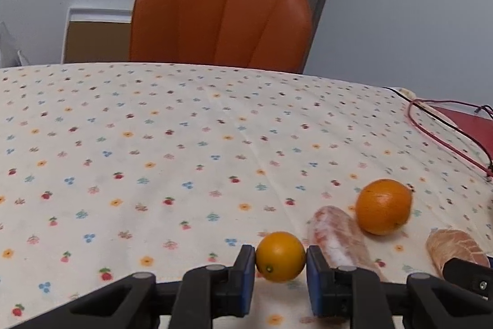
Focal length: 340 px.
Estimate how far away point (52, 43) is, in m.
1.36
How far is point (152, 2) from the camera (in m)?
0.72
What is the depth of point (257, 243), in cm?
21.3
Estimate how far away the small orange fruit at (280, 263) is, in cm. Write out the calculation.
Real size ~ 2.3 cm
Edge pixels: (280, 231), (280, 282)
Size in the image = 282 - 231 = 51 px
Depth = focal length * real size / size in the image = 340 * 2.3 / 51 = 15.3 cm
